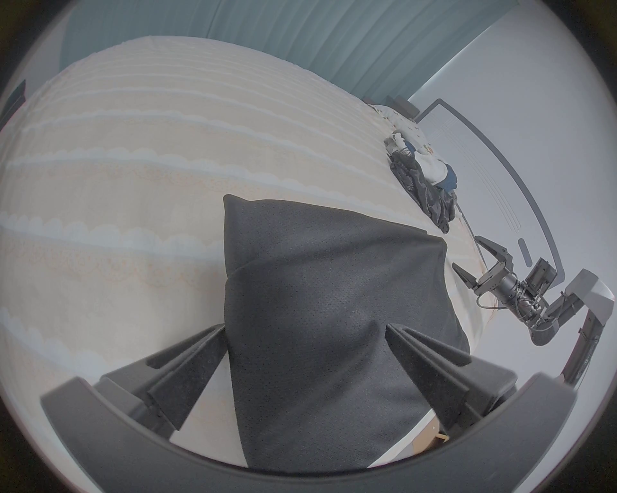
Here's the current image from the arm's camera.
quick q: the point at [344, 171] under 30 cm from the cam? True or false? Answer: true
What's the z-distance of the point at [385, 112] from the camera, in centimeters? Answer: 87.4 cm
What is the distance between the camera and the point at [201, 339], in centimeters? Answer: 6.7 cm
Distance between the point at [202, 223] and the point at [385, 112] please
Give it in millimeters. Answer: 1318 mm
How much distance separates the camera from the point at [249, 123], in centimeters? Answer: 17.6 cm
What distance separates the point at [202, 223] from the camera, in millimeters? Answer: 103 mm
